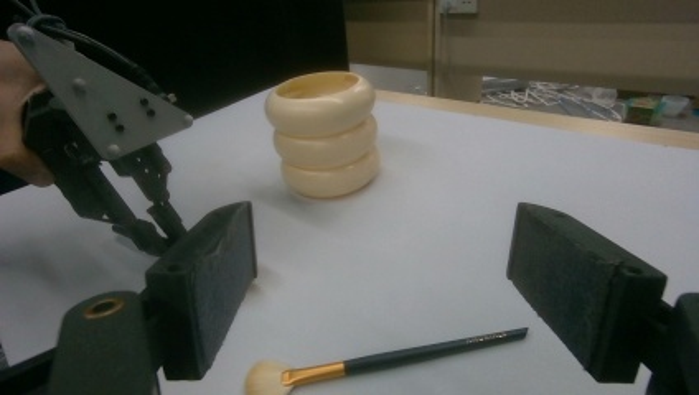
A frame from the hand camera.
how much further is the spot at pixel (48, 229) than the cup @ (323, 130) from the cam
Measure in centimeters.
5.4 cm.

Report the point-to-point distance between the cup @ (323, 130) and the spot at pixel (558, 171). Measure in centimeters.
22.8 cm.

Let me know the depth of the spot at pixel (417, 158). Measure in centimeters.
39.4 cm.

